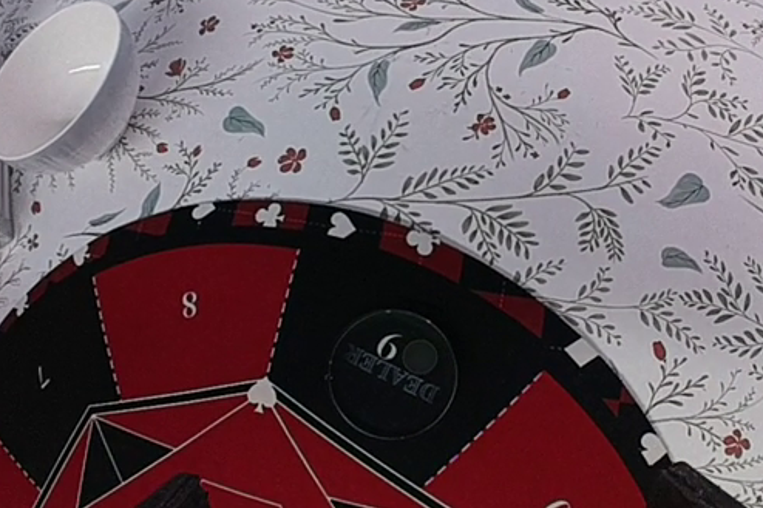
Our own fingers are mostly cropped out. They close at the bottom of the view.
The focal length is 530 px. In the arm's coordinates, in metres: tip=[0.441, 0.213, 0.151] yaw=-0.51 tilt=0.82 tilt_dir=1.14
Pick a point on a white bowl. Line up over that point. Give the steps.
White bowl: pixel (62, 93)
Going straight down, the gripper lands at: (455, 464)
Gap right in the image ~ -0.252 m
Gap up in the image ~ 0.214 m
Image right, in the arm's axes = (cos(yaw), sin(yaw)) = (cos(-0.51), sin(-0.51)) = (0.873, -0.488)
Image up, in the arm's axes = (-sin(yaw), cos(yaw)) = (0.488, 0.873)
Move = gap right * image right + gap up * image up = -0.252 * (0.873, -0.488) + 0.214 * (0.488, 0.873) = (-0.116, 0.310) m
Target = tip + move = (0.441, 0.213) + (-0.116, 0.310) = (0.325, 0.523) m
Distance to move = sqrt((-0.116)**2 + 0.310**2) = 0.331 m
Lined up to begin with (within 0.02 m)? 0.331 >= 0.02, so no
